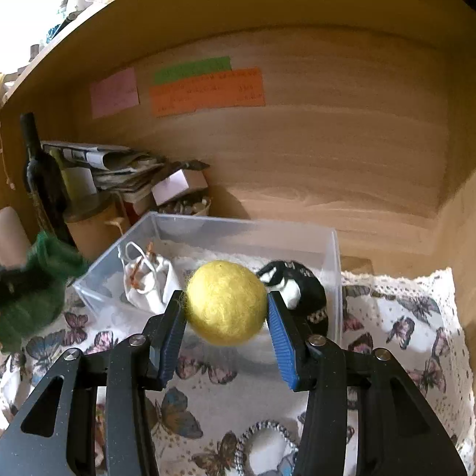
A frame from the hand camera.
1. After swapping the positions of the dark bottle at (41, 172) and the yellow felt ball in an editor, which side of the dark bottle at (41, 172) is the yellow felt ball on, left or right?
left
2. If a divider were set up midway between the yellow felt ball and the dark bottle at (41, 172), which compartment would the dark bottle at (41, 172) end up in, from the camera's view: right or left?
left
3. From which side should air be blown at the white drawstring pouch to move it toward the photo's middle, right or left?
left
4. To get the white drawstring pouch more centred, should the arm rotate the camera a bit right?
no
